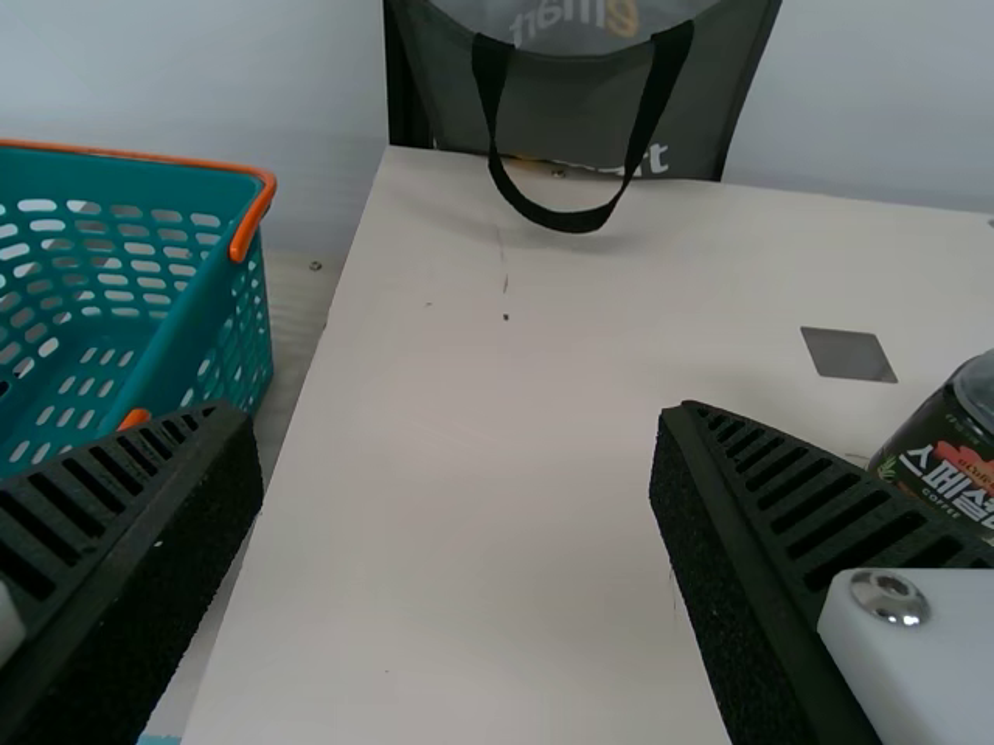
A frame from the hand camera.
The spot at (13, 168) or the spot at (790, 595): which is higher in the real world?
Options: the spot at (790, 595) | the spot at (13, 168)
the spot at (790, 595)
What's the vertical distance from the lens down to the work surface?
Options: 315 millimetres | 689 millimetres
315 millimetres
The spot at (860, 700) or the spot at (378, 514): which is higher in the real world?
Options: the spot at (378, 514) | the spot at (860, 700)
the spot at (860, 700)
